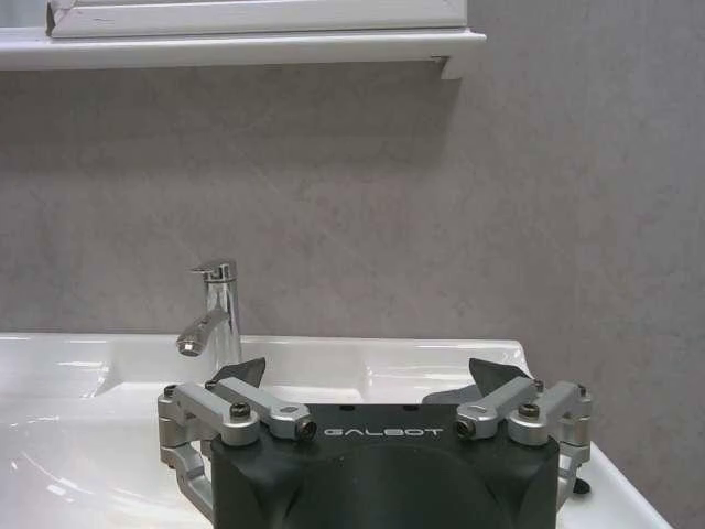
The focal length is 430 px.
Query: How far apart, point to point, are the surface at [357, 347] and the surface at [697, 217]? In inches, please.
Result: 19.7 inches
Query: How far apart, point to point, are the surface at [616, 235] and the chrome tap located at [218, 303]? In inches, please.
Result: 21.5 inches
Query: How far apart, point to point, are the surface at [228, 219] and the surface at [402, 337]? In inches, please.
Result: 12.0 inches
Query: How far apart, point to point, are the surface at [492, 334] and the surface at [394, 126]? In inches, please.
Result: 12.9 inches
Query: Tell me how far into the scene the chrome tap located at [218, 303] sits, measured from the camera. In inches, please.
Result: 21.3 inches
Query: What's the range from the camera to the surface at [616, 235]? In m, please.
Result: 0.587 metres
